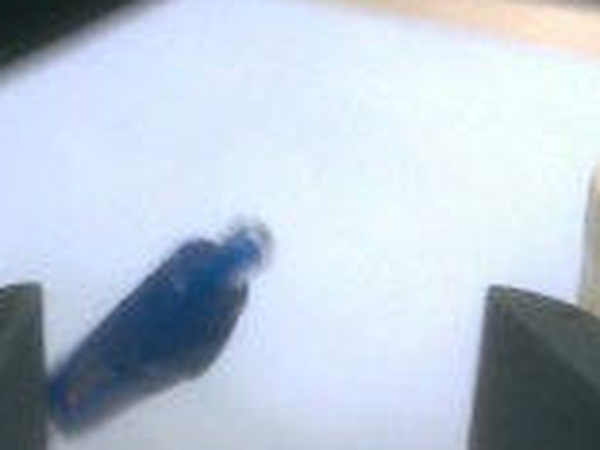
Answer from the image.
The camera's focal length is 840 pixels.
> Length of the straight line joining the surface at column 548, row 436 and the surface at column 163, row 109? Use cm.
Approx. 41.2 centimeters
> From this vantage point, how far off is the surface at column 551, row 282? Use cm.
Approx. 31.9 centimeters
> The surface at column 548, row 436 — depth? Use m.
Approx. 0.084 meters
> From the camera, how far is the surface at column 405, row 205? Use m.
Approx. 0.369 meters
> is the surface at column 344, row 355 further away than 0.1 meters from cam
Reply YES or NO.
YES
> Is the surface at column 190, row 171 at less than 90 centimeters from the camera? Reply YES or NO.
YES
